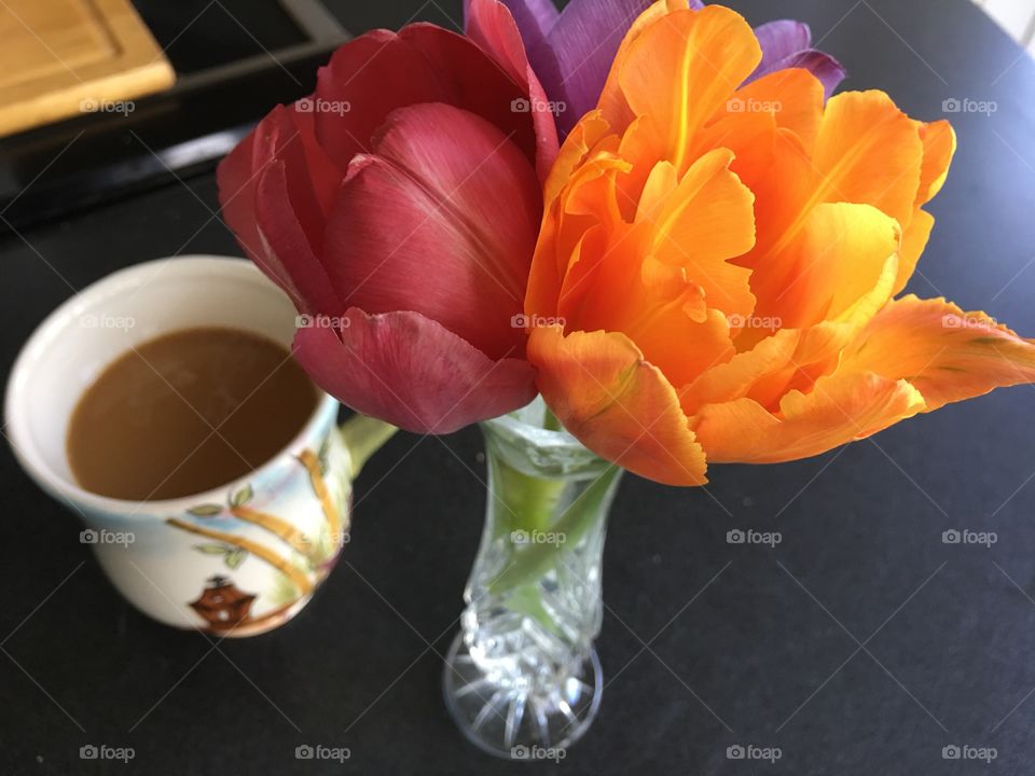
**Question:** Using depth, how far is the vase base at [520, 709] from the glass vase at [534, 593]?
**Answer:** 5.0 centimeters

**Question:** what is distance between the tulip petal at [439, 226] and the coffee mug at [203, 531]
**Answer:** 13.2 centimeters

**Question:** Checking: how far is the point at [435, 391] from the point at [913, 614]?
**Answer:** 24.4 centimeters

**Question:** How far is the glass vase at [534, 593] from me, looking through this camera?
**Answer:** 45.1 centimeters

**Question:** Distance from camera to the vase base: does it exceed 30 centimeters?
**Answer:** yes

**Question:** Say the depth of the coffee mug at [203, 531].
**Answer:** 40.6 centimeters

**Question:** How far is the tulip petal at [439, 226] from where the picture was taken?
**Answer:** 32.0 centimeters

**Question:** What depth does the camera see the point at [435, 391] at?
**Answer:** 31.5 centimeters

